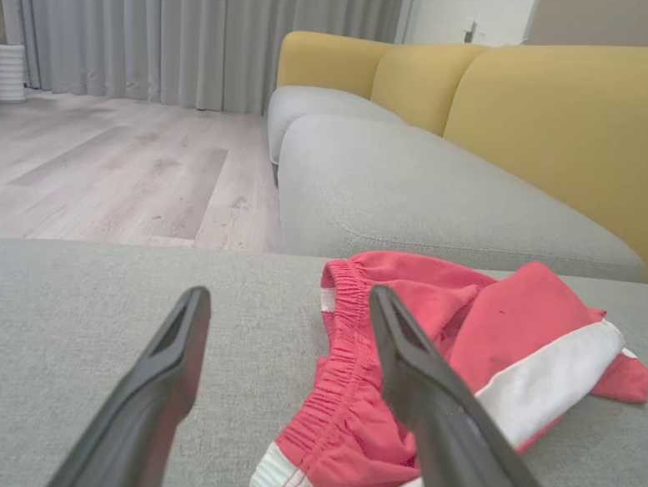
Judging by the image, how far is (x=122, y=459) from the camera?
0.06 meters

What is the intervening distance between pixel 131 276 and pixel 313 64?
2.58 meters

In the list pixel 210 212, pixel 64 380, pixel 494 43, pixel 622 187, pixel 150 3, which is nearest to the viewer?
pixel 64 380

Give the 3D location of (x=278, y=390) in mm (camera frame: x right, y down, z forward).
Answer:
(-26, 85, 230)

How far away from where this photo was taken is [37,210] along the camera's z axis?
1.22m

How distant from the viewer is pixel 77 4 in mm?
2999

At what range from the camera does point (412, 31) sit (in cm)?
306.1

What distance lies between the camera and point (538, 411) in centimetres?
21.4

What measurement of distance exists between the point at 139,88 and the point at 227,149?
1603 mm

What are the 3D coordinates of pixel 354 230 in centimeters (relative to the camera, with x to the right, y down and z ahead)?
(4.3, -2.0, 61.5)

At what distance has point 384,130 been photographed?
1.29 meters

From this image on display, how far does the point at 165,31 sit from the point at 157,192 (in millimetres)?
2286

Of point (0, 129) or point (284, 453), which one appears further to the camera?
point (0, 129)

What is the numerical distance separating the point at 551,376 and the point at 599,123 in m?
0.88

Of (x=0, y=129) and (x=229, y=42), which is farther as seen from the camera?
(x=229, y=42)

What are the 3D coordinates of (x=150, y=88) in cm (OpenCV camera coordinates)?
(-143.9, -128.5, 332.5)

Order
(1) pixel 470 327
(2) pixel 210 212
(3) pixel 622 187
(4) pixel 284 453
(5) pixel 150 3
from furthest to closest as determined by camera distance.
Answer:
(5) pixel 150 3 → (2) pixel 210 212 → (3) pixel 622 187 → (1) pixel 470 327 → (4) pixel 284 453

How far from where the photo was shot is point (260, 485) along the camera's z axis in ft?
0.50

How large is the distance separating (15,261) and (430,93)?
5.667 feet

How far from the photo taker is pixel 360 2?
3.31m

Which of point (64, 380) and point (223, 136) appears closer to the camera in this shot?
point (64, 380)

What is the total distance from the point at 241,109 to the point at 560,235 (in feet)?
10.59

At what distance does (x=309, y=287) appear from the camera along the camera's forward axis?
350mm
